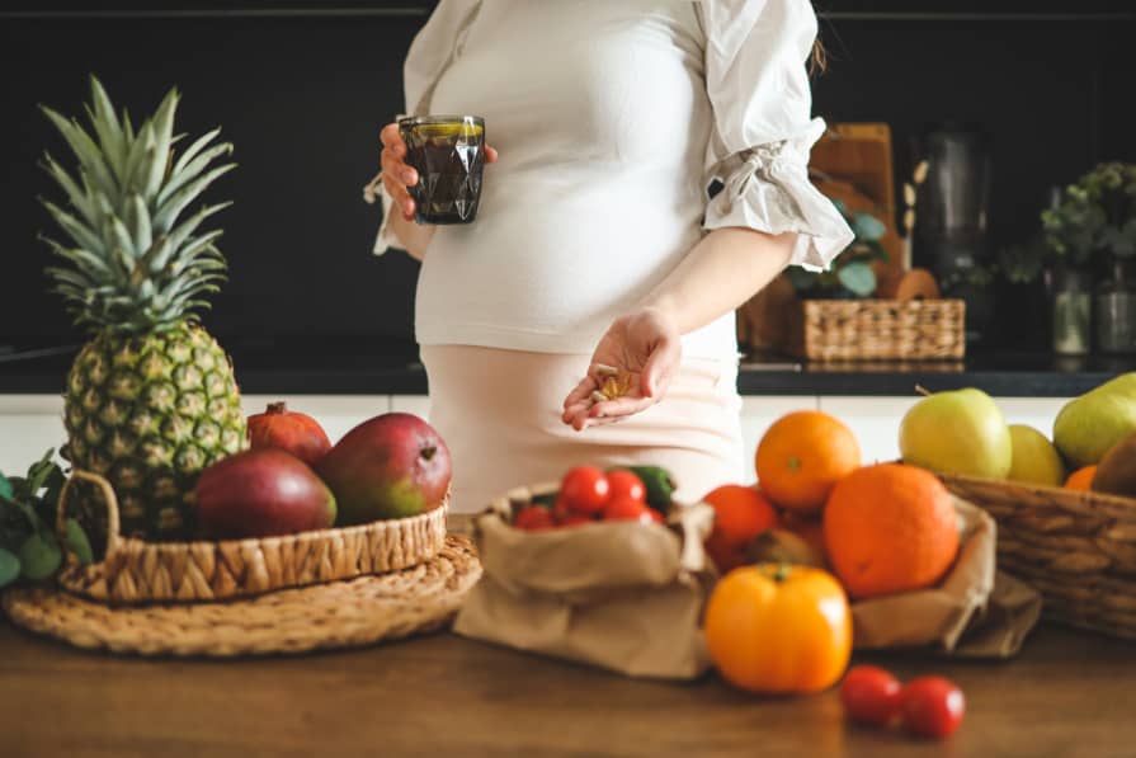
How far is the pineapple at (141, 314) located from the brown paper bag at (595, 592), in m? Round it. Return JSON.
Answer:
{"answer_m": 0.39}
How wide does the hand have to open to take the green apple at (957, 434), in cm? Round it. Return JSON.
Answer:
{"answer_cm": 8}
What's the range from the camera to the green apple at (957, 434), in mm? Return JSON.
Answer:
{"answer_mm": 1308}
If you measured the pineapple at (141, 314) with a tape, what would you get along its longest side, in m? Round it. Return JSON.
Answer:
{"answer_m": 0.32}
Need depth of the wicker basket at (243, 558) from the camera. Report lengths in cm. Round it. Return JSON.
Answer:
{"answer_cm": 127}
